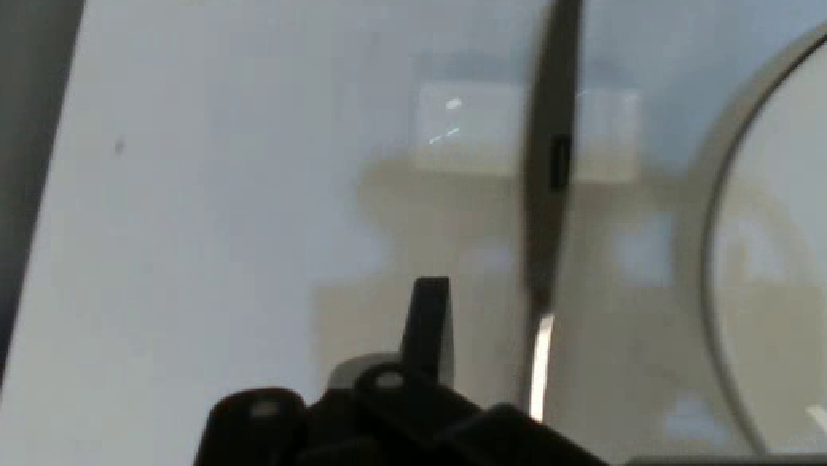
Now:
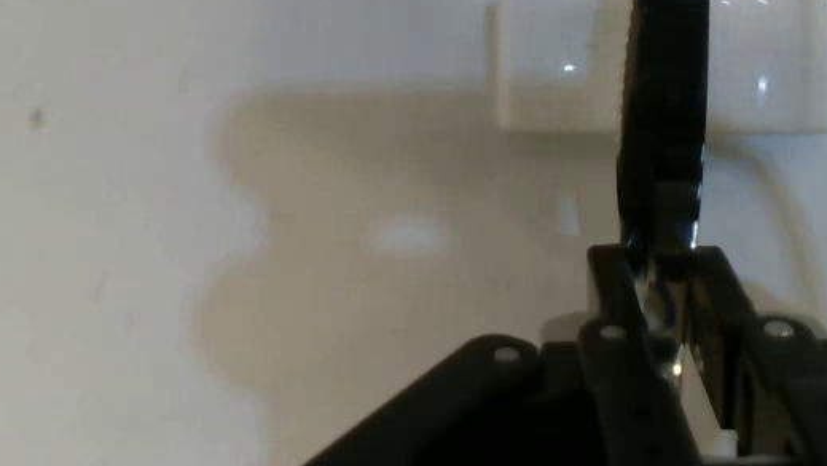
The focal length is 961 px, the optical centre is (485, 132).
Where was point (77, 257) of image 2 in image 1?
[143, 243]
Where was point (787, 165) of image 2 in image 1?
[612, 205]
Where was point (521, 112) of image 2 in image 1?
[433, 160]
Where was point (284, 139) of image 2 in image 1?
[281, 171]
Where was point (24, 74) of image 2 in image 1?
[118, 119]
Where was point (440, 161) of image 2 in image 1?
[382, 191]
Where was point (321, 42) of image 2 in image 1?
[309, 106]
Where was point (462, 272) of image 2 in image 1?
[393, 267]
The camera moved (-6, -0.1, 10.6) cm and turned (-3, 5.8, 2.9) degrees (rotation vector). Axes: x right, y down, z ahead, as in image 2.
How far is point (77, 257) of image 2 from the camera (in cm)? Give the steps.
In image 1: (143, 243)
Lens distortion: small
Without the rotation = (143, 243) rotated by (3, -5.8, -2.9) degrees = (36, 216)
Disparity in x = 36 - 77 = -41 px
Pixels from centre = 36 - 485 = -449 px
Depth = (focal length × move right - pixels from centre × move ahead) / disparity = (961 × (-6) - (-449) × 10.6) / (-41) = (-5766 - (-4759.4)) / (-41) = -1006.6 / (-41) = 24.6 cm
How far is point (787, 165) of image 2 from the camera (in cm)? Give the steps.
In image 1: (612, 205)
Lens distortion: small
Without the rotation = (612, 205) rotated by (3, -5.8, -2.9) degrees = (516, 150)
Disparity in x = 516 - 787 = -271 px
Pixels from centre = 516 - 485 = 31 px
Depth = (focal length × move right - pixels from centre × move ahead) / disparity = (961 × (-6) - 31 × 10.6) / (-271) = (-5766 - 328.6) / (-271) = -6094.6 / (-271) = 22.5 cm
